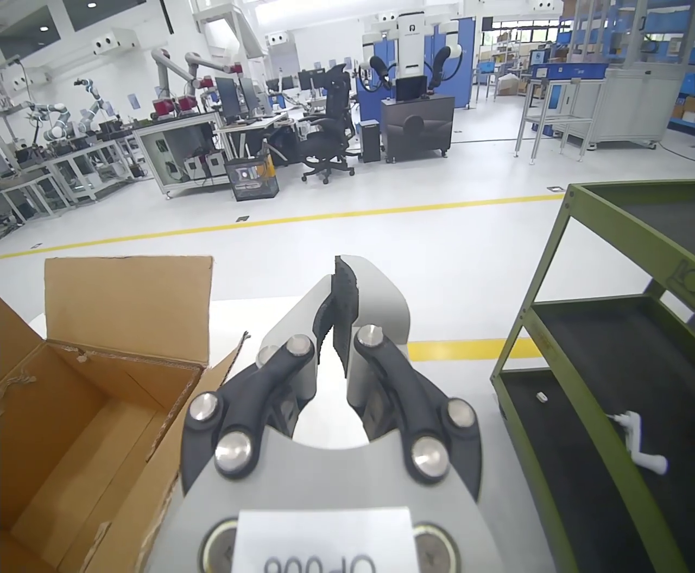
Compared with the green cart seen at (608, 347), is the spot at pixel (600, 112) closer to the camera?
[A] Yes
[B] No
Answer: B
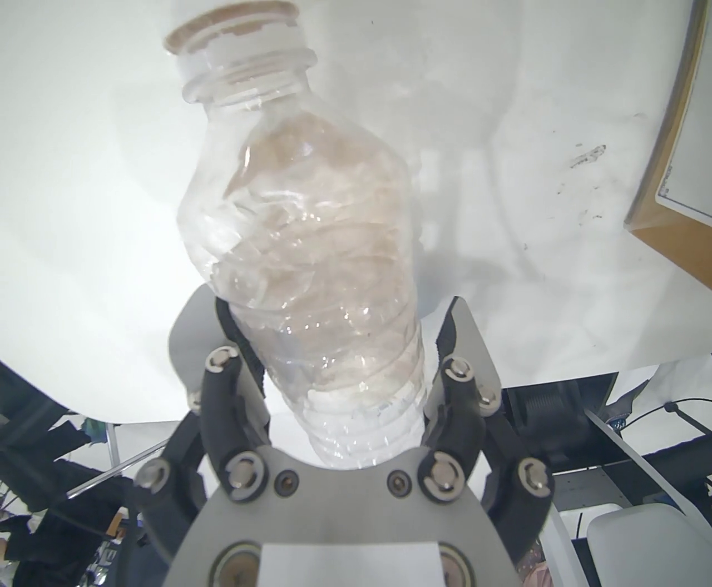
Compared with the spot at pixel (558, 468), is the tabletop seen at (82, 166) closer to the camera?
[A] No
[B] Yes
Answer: B
